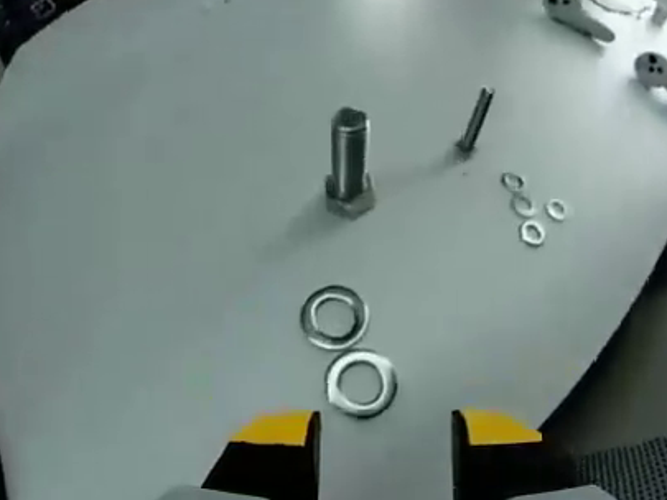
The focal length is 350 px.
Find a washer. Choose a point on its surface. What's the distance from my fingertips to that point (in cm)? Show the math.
Where the fingertips would meet: at (374, 393), depth ≈ 12.4 cm
Washer: at (359, 357), depth ≈ 17.8 cm
Forward = object depth - fingertip depth = 17.8 - 12.4 = 5.4 cm
Right of the fingertips ≈ -0.9 cm
Down from the fingertips ≈ 0.1 cm
Distance = √(forward² + right² + down²) = √(5.4² + (-0.9)² + 0.1²) = 5.5 cm
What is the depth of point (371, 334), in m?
0.184
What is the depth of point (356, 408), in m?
0.166
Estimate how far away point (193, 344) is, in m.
0.172
